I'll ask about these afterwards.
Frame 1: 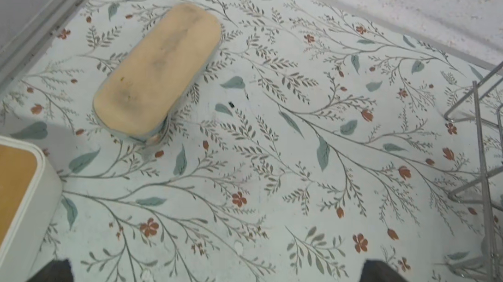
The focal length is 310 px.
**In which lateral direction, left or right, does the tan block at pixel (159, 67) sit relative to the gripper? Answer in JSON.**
{"result": "left"}

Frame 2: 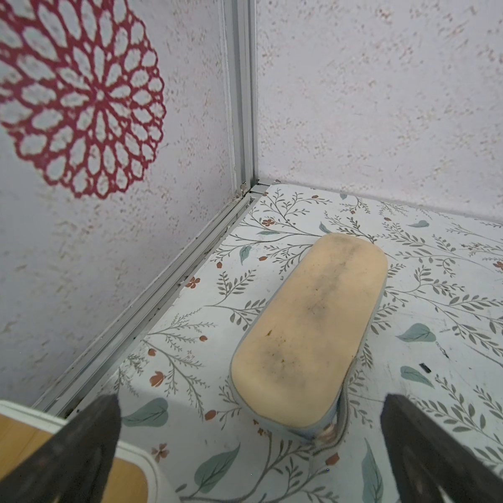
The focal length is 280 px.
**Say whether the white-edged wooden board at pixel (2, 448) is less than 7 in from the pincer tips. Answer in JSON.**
{"result": true}

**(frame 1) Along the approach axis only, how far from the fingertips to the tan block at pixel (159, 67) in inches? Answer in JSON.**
{"result_in": 9.5}

